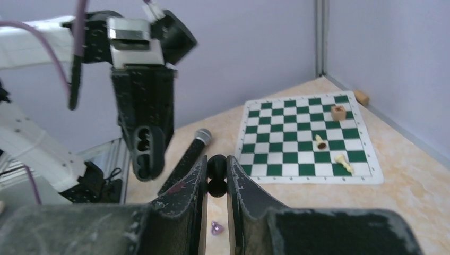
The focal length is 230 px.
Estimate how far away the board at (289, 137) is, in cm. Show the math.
Actual size ≈ 33.6 cm
Endpoints: (238, 137), (369, 137)
Size in the image = 369 − 238 = 131 px
Depth = focal length × actual size ÷ size in the image = 230 × 33.6 ÷ 131 = 59.0 cm
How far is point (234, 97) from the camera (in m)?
0.84
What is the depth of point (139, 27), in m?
0.25
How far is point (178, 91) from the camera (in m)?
0.77
